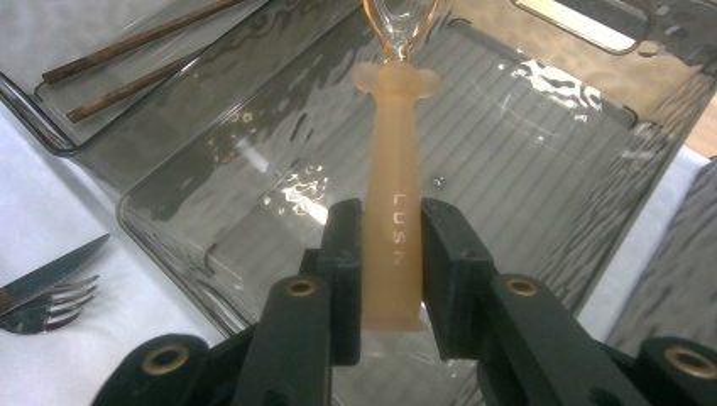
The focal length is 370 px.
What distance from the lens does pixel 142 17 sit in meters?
0.284

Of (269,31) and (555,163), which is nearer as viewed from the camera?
(269,31)

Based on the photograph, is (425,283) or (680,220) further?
(680,220)

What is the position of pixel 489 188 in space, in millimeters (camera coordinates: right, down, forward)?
(80, -10, 222)

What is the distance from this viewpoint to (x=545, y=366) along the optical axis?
5.1 centimetres

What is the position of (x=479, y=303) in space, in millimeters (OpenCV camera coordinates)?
(24, 20, 73)

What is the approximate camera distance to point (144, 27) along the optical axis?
282 mm

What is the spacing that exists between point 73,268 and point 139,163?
0.253ft

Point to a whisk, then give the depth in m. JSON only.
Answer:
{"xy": [393, 210], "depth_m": 0.085}

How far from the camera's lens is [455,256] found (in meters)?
0.071

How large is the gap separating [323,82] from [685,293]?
0.196 meters

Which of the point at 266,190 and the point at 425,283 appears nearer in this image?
the point at 425,283

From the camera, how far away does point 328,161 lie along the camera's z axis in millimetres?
230

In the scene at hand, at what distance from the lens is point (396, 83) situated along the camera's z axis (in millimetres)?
93

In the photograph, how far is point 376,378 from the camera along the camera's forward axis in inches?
7.14

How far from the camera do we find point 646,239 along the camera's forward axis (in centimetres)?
20.9

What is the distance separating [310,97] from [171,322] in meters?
0.142

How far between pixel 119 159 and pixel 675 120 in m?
0.261
